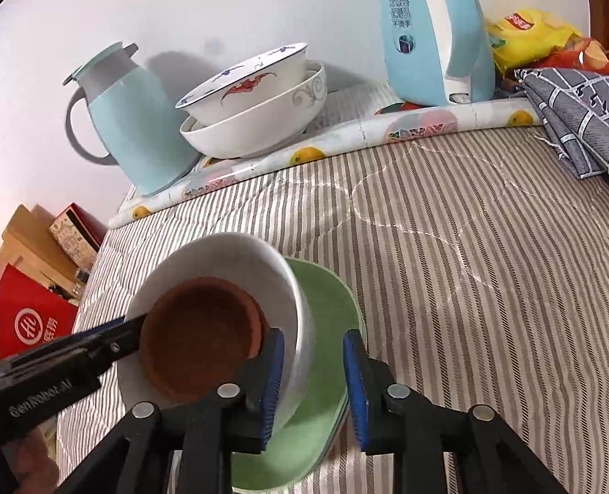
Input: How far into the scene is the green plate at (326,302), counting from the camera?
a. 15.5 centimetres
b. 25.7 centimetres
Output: a. 15.5 centimetres
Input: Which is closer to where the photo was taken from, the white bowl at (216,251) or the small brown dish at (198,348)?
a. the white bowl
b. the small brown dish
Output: b. the small brown dish
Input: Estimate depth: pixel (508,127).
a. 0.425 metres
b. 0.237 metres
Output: b. 0.237 metres
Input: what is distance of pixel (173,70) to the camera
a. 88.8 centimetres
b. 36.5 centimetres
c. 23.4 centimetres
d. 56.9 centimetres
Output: b. 36.5 centimetres
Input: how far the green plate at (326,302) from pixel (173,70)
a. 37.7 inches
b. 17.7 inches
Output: b. 17.7 inches
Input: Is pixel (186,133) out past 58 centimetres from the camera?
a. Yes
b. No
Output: b. No
